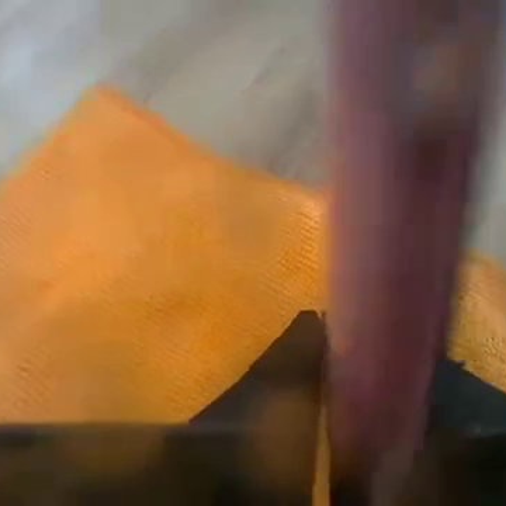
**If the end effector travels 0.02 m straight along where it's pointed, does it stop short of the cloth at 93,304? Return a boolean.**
true

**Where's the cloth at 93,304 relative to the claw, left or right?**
left

